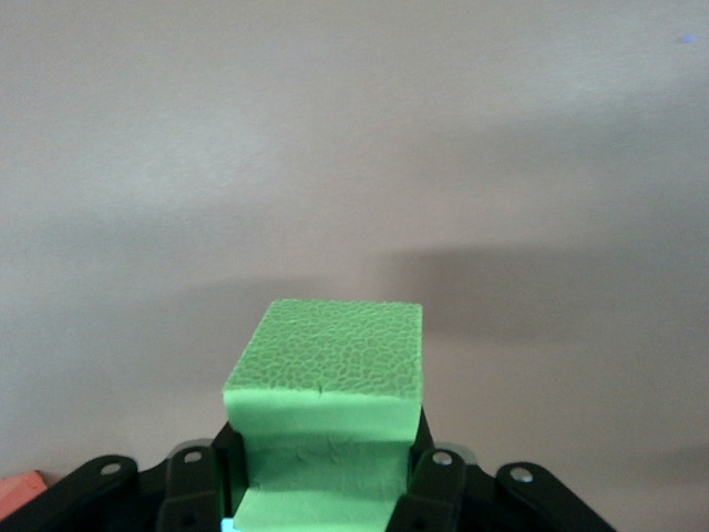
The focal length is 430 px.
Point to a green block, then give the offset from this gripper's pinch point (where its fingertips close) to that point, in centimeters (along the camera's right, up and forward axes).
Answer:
[328,382], offset (0.2, 2.9, -3.9)

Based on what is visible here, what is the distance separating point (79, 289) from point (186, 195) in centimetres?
11.0

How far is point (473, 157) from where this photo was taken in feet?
0.845

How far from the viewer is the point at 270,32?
24.8 cm

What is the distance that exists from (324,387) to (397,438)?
0.085ft

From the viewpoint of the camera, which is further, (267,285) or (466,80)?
(267,285)

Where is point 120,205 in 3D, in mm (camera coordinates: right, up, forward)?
(-159, 43, 284)

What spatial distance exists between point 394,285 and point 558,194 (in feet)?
0.377

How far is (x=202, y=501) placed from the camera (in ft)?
0.294

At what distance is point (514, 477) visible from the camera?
106mm

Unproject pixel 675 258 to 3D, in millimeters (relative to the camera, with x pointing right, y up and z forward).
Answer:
(196, 7, 263)

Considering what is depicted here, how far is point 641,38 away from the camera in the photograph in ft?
0.766

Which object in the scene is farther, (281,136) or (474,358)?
(474,358)

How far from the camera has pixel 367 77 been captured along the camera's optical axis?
9.87 inches

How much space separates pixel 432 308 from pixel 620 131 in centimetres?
15.3

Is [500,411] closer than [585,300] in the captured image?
No

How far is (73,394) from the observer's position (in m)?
0.328

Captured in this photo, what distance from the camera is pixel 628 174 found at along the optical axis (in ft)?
0.828
